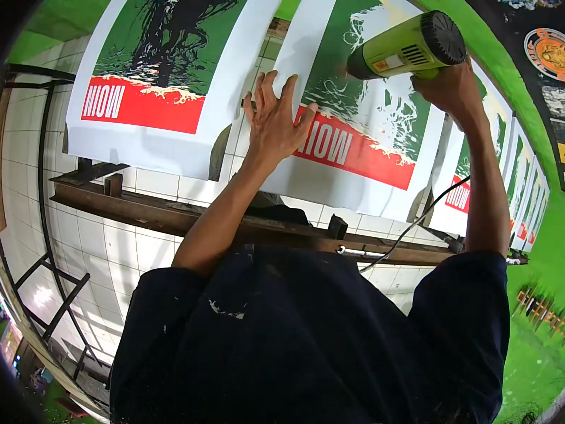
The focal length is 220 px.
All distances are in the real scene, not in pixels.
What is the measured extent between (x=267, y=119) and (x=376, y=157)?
0.856ft

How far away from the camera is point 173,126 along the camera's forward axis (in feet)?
1.147

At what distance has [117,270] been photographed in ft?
4.061

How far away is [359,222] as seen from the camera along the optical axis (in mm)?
1415

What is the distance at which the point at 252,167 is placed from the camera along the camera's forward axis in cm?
32.2

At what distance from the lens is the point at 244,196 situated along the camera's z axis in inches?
12.67

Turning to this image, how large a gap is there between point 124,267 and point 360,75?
5.652 ft

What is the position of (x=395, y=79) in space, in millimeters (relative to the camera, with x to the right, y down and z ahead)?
(252, -305, 381)

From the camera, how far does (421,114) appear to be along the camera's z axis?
416 mm

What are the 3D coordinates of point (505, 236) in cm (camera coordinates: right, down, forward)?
(29.5, 3.6, 17.3)

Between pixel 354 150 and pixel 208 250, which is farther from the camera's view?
pixel 354 150

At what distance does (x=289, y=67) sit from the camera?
1.148 feet

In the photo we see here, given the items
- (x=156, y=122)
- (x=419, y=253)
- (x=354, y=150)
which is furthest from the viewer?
(x=419, y=253)

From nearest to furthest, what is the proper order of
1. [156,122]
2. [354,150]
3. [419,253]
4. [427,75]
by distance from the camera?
[427,75], [156,122], [354,150], [419,253]

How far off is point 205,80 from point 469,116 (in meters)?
0.421

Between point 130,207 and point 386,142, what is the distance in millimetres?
560

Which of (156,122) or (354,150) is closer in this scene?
(156,122)

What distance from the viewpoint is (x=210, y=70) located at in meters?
0.325

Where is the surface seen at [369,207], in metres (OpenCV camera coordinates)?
(0.200, -0.011, 0.476)

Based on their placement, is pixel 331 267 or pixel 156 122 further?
pixel 156 122

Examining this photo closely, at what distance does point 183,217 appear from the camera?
1.263ft

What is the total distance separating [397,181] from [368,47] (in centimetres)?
32.8

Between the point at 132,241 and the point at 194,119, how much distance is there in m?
1.249
